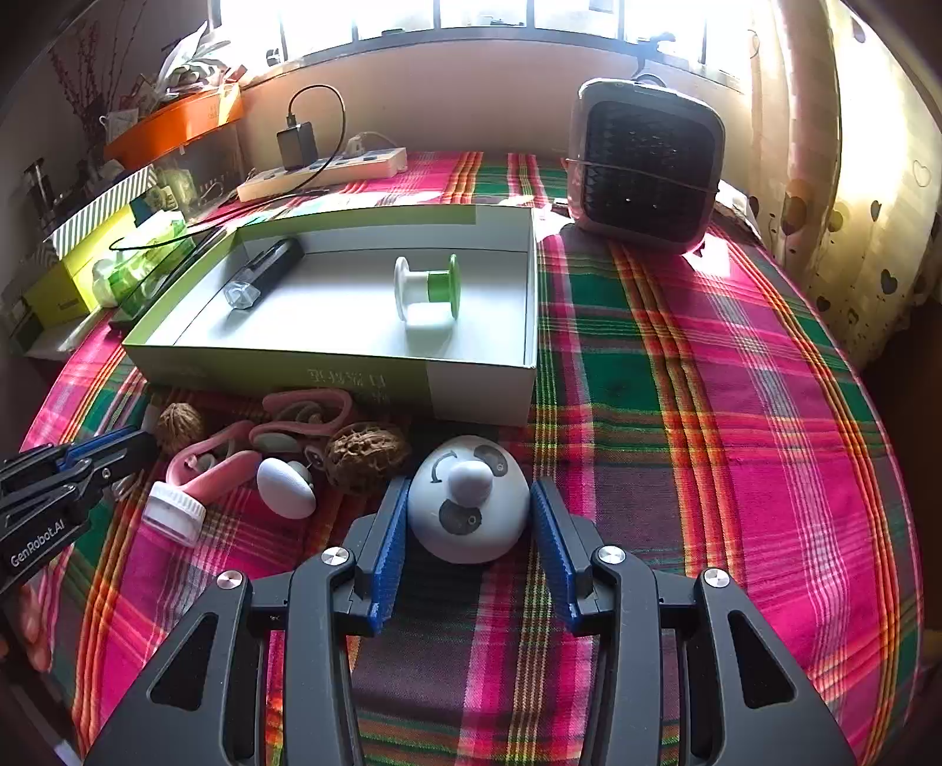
1. Relative to the plaid cloth at (701,416), is steering to the left a move toward or away from it?
away from
2. Should I advise someone starting from the white cap at (171,511) to search to the right in the image for the white panda-faced dome toy?
yes
3. Should the camera pan right to bring the white cap at (171,511) to the centre of the shot?
no
